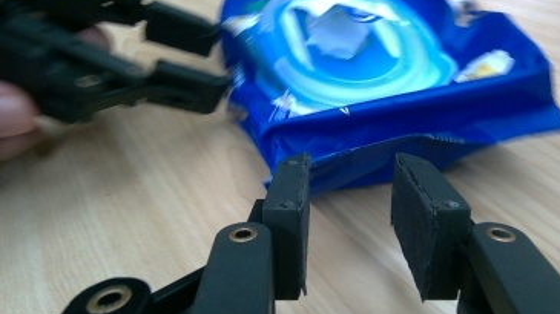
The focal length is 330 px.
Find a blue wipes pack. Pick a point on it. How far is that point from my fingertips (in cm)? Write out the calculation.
Where the fingertips would meet: pixel (350, 180), depth ≈ 11.2 cm
Blue wipes pack: pixel (372, 80), depth ≈ 15.9 cm
Ahead = object depth - fingertip depth = 15.9 - 11.2 = 4.7 cm
Right of the fingertips ≈ 1.4 cm
Down from the fingertips ≈ -4.5 cm
Total distance = √(ahead² + right² + down²) = √(4.7² + 1.4² + (-4.5)²) = 6.7 cm
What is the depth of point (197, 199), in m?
0.165
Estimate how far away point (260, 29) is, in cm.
17.5
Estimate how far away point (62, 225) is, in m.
0.171
